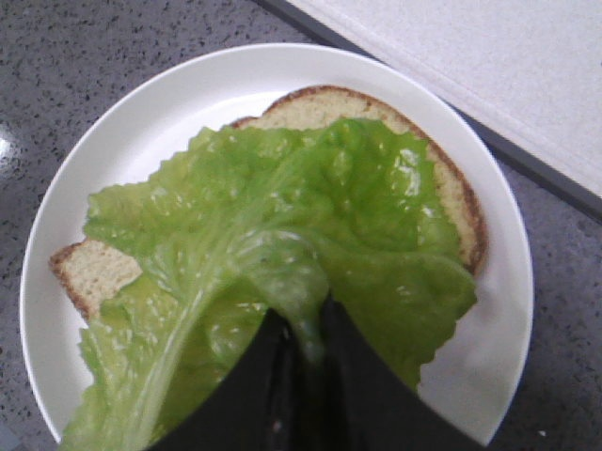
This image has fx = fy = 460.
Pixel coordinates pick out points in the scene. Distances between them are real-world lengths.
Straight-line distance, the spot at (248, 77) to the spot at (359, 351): 14 cm.
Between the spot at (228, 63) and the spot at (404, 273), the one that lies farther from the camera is the spot at (228, 63).
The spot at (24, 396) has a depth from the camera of 18 cm.
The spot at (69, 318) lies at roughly 17 cm from the camera.
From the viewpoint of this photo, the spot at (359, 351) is 9 cm away.
